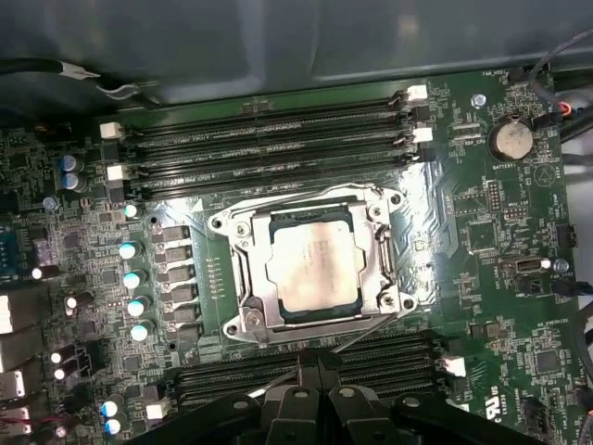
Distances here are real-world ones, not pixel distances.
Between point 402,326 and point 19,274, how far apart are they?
0.654 ft

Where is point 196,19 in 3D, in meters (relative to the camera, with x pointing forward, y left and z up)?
(0.124, 0.033, 0.070)

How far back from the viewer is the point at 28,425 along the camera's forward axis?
172 millimetres

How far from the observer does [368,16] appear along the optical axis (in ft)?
0.430

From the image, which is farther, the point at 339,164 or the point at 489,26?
the point at 339,164

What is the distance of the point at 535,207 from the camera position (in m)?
0.198

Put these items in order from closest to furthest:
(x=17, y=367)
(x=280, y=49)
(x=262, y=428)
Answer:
(x=262, y=428) → (x=280, y=49) → (x=17, y=367)

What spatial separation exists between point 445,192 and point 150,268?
159 millimetres

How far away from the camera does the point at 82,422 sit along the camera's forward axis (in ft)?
0.617

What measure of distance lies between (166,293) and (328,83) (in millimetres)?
136

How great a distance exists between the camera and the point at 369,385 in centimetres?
19.1

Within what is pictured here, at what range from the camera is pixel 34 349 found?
179 mm

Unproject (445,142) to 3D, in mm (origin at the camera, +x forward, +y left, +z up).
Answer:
(195, -80, 45)

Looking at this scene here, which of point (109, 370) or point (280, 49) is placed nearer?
point (280, 49)

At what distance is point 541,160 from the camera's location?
0.198m

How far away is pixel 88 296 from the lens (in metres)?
0.184

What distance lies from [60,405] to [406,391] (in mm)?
170

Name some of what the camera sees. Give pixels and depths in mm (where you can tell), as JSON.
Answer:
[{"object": "thin wire lever", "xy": [357, 336]}, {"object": "green board", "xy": [482, 279], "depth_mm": 198}, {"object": "chip", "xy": [314, 262], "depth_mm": 185}, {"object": "metal cover", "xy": [384, 243], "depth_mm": 188}, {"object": "socket", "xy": [243, 279], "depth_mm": 187}]
